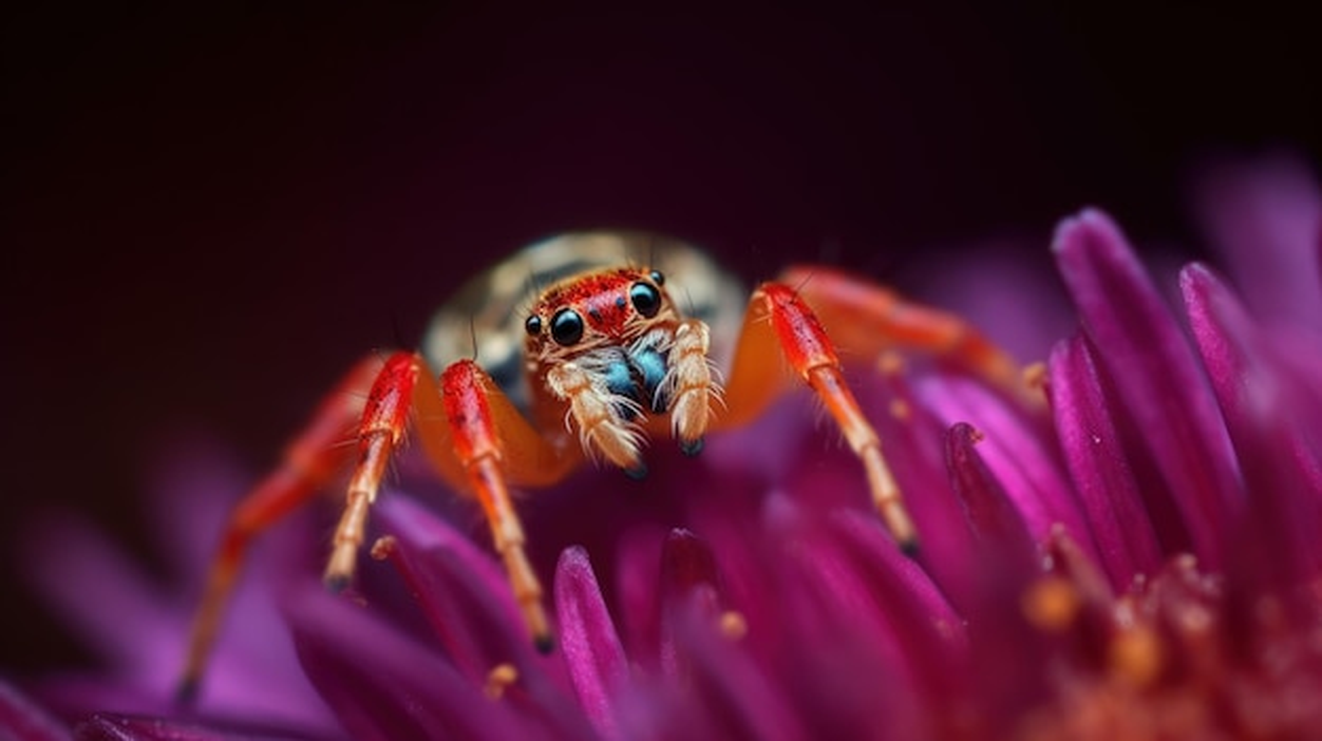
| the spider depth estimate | 3.9 cm. |
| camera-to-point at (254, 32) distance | 5.5 cm. |
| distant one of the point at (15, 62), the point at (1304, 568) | The point at (15, 62). |
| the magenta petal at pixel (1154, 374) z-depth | 3.6 cm. |
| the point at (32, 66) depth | 5.4 cm. |
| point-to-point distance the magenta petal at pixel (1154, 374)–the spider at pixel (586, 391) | 0.9 cm. |
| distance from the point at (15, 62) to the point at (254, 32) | 0.5 cm. |
